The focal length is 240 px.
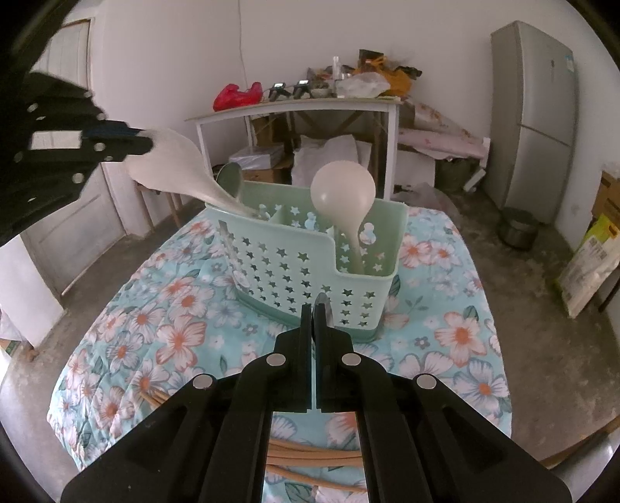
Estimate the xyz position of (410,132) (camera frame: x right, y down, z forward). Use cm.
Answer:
(71.3, -92.7, 154.8)

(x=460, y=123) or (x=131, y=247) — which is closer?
(x=131, y=247)

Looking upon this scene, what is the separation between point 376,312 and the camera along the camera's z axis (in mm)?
208

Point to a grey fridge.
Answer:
(534, 115)

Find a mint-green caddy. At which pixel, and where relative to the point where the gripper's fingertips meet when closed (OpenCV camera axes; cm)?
(294, 266), offset (-1.9, -2.6, 6.4)

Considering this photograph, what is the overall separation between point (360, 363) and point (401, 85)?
1.789 metres

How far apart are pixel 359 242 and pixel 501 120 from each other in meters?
2.035

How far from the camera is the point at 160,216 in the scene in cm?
150.3

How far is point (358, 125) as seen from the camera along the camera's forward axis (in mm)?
1679

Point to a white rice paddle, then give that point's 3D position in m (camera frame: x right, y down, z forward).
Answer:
(174, 163), at (-0.106, -0.068, 0.146)

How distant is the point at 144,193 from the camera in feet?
4.277

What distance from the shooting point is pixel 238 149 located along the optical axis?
2.179 meters

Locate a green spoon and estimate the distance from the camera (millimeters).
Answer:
[229, 176], 210 millimeters

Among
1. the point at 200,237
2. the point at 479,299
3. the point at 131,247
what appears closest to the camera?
the point at 479,299

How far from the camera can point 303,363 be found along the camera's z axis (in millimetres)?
76

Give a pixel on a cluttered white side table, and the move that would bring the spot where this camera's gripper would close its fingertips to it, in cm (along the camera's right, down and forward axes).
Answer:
(294, 106), offset (-10.2, -70.2, 79.2)

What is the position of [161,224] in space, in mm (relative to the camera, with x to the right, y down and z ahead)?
(-1167, -220, 1515)

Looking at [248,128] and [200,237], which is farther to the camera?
[248,128]

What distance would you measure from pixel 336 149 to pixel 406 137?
58.8 centimetres

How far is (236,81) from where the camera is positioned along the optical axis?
1.861 m

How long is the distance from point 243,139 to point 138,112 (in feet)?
4.039

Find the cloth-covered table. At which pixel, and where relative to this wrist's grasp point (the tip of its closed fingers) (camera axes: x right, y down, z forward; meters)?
[174, 329], offset (-0.168, 0.052, 0.104)

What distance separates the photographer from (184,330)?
0.233 meters
